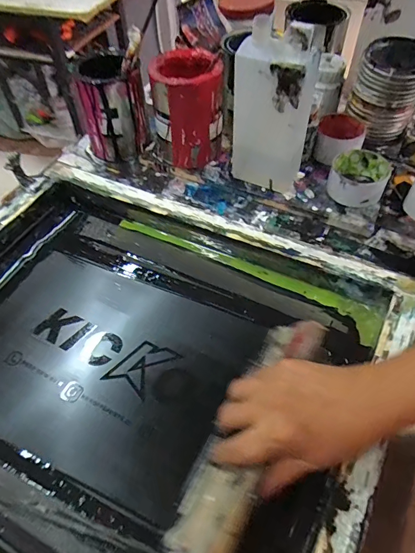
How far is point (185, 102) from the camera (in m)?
0.573
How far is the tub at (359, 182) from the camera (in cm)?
59.5
